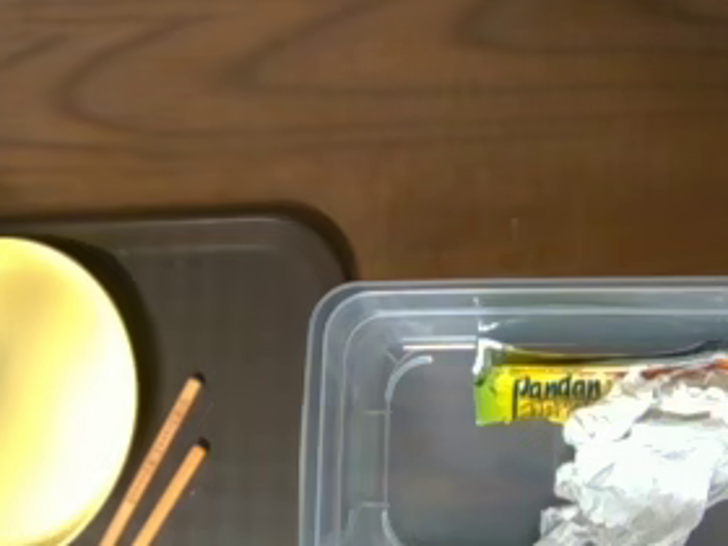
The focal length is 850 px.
Given the spot at (646, 331) and the spot at (432, 81), return the one farther from the camera. Tell me briefly. the spot at (432, 81)
Which one is more in the foreground, the spot at (74, 448) or the spot at (583, 289)? Tell me briefly. The nearer one is the spot at (583, 289).
Is the spot at (685, 456) further away from the camera than the spot at (344, 167)? no
